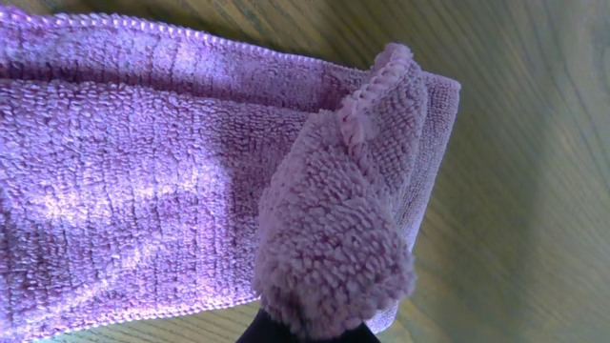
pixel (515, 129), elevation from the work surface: 0.0 cm
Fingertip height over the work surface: 5.6 cm
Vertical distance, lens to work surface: 13.3 cm
